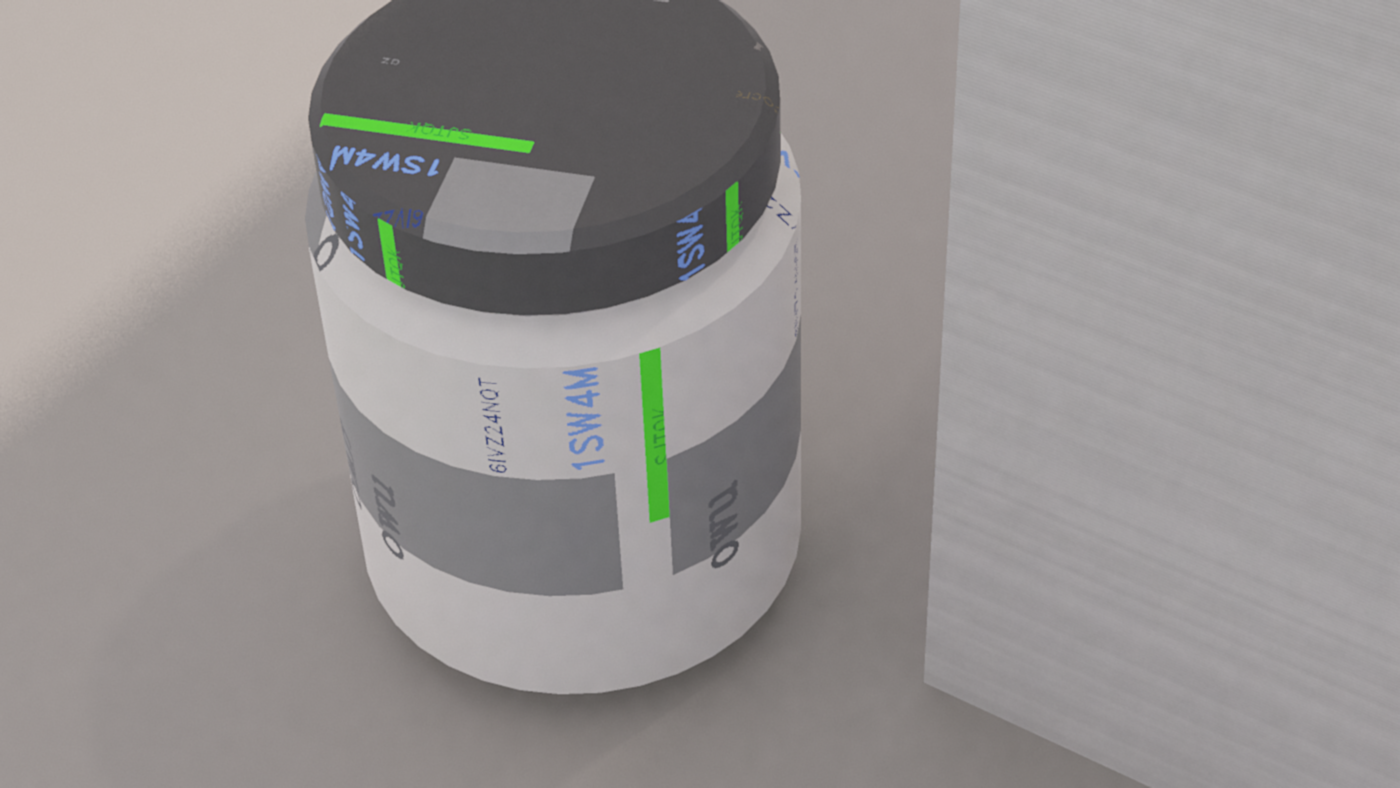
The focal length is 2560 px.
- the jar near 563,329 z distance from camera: 34 centimeters.
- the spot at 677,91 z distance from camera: 35 centimeters.
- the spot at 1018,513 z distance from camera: 36 centimeters.
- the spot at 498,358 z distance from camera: 34 centimeters.
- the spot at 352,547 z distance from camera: 42 centimeters.
